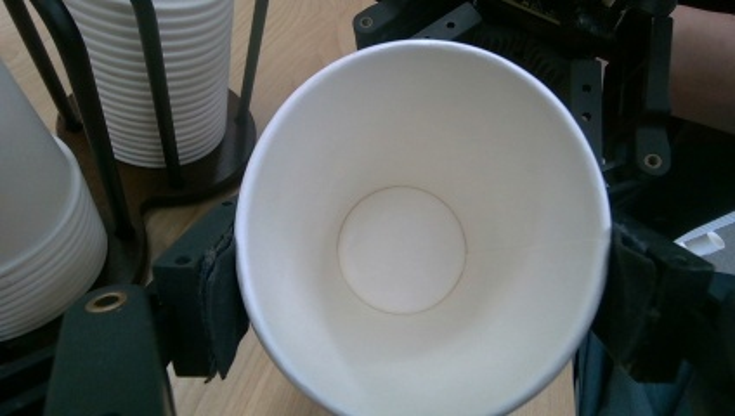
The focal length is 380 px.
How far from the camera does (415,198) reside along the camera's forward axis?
0.384 feet

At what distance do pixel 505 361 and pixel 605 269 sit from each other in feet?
0.090

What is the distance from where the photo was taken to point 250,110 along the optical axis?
10.75 inches

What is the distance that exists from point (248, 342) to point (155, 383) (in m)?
0.147

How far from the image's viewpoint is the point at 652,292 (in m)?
0.064

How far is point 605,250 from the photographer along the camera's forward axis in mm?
75

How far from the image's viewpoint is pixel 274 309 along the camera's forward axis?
0.077m

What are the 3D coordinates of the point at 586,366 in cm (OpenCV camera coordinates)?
(14.4, 10.4, 24.3)

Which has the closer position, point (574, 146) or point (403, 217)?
point (574, 146)

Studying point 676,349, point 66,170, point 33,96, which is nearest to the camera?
point 676,349

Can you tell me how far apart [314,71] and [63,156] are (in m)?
0.223

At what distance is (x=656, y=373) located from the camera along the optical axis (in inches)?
2.72

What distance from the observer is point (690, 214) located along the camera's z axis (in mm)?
349

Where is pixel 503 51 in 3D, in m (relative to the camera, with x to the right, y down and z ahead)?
(0.052, -0.058, 0.140)

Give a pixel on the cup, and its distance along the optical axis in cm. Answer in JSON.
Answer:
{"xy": [416, 234], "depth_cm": 12.1}

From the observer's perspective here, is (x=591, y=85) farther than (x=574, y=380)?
No

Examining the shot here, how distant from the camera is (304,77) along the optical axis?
0.314 metres

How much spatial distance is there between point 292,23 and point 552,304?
35.6cm
